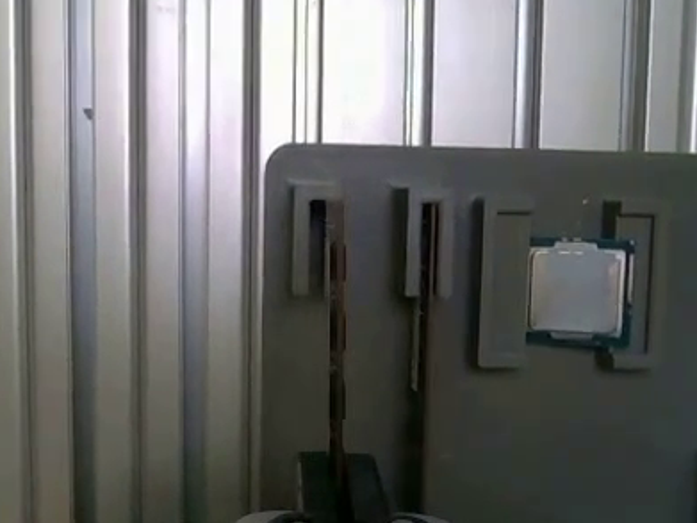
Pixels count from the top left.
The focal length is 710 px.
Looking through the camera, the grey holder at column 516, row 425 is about 25.6 cm away.
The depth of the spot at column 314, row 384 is 24.6 cm.
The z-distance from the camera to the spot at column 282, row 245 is 24.0 cm.
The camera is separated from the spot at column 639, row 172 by 25.4 cm.
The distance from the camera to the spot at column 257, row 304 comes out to 24.7 cm.
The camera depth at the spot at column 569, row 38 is 25.6 cm.
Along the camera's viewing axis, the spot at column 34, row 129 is 23.5 cm out.
